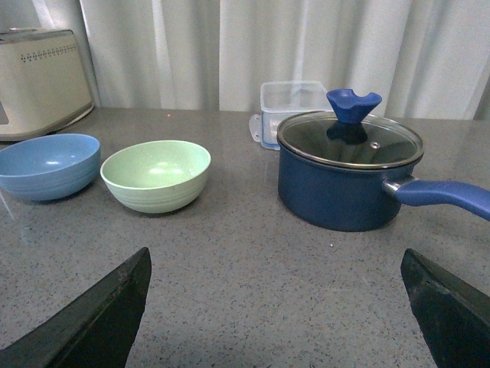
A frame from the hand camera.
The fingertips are 14.9 centimeters off the tabletop.
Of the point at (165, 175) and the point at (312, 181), the point at (165, 175) is lower.
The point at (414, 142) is 9.0 centimeters above the tabletop.
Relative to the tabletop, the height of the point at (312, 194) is 4.4 centimeters.
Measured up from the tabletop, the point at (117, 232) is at 0.0 centimeters.
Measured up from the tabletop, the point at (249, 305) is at 0.0 centimeters.
